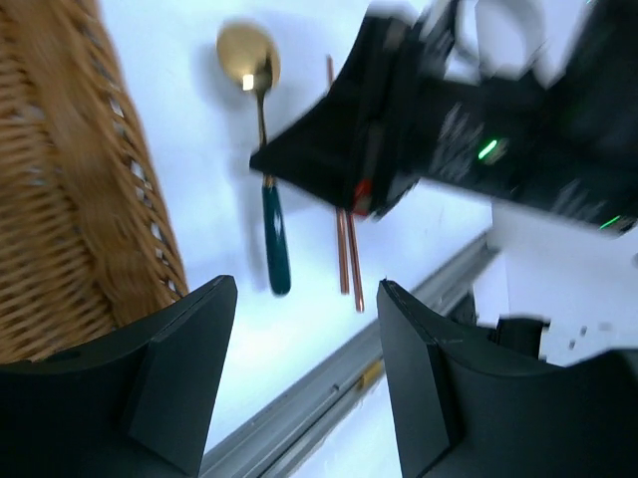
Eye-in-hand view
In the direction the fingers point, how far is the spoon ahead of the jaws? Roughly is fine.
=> roughly 6 inches
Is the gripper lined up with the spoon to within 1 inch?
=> no
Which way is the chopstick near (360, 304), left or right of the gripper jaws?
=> right
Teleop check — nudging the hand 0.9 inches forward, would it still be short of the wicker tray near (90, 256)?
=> yes
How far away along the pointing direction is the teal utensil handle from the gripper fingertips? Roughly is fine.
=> roughly 4 inches
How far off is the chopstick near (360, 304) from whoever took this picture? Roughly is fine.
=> roughly 16 inches
